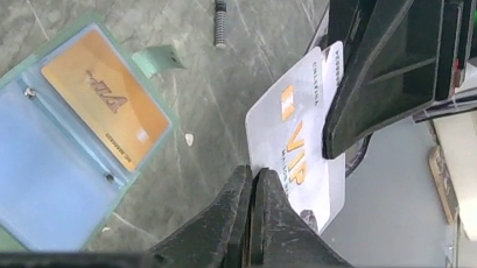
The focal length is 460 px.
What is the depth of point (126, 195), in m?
0.311
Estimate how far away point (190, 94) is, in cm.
38.2
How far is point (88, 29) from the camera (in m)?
0.305
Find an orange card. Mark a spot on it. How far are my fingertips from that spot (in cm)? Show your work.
Where the fingertips would meet: at (280, 181), depth ≈ 14.9 cm
Orange card: at (89, 75), depth ≈ 29.6 cm
Forward = object depth − fingertip depth = 29.6 − 14.9 = 14.7 cm
Right of the fingertips ≈ -12.3 cm
Down from the fingertips ≈ -5.1 cm
Distance = √(forward² + right² + down²) = √(14.7² + (-12.3)² + (-5.1)²) = 19.8 cm
